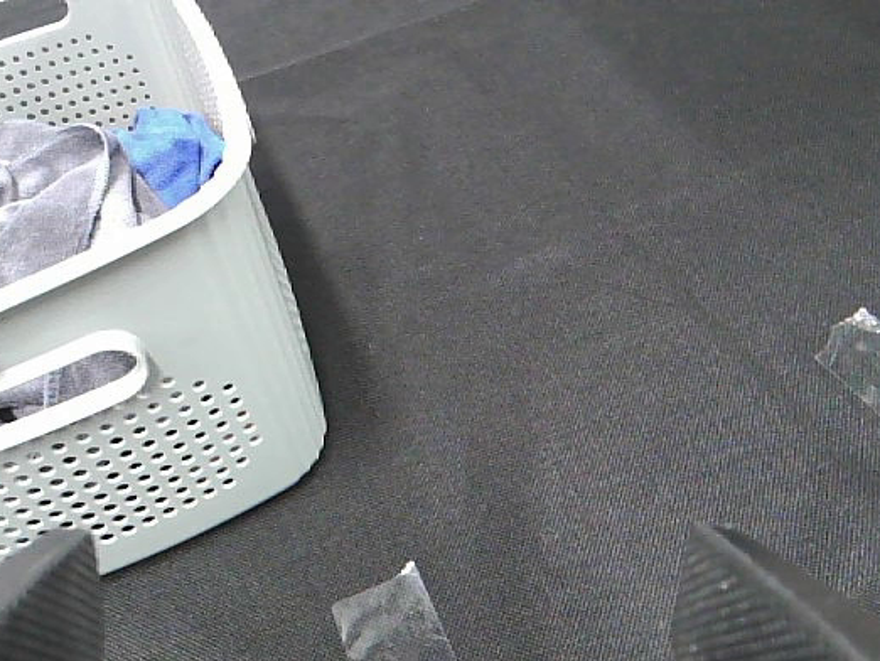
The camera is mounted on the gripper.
1. What's the remaining forward stroke to the basket at (216, 361)?
0.227 meters.
2. Looking at this frame, should the TCP go left to align with the basket at (216, 361)? (Y/N)
Y.
